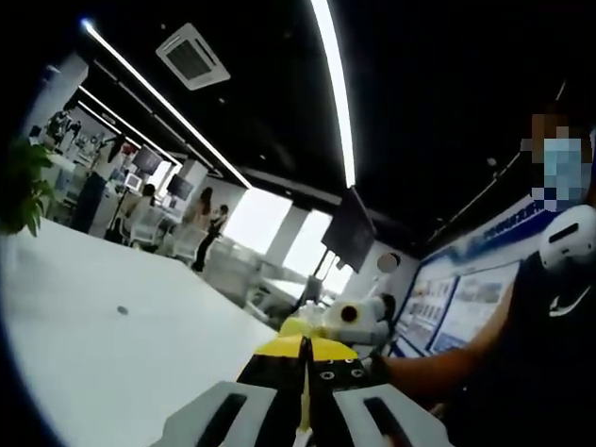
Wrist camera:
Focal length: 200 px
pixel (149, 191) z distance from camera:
219.8 cm
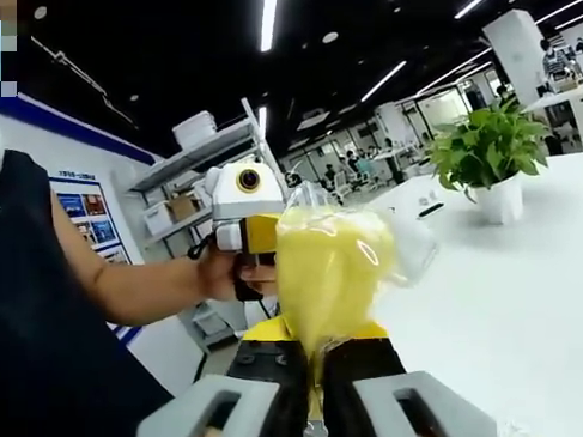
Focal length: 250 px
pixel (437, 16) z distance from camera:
260.4 cm
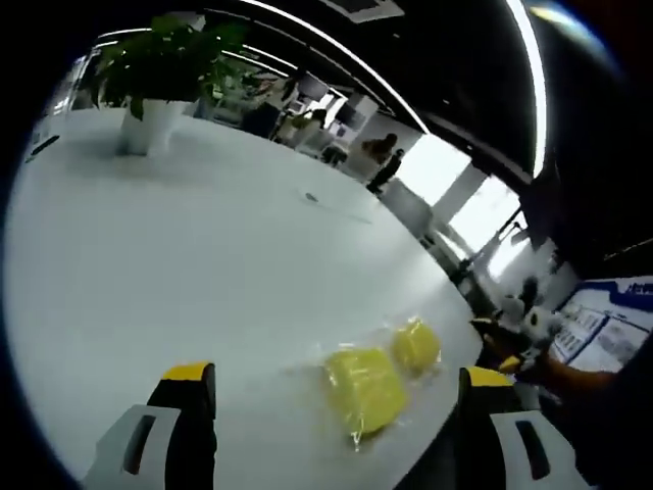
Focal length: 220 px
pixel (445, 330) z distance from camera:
48.7 cm
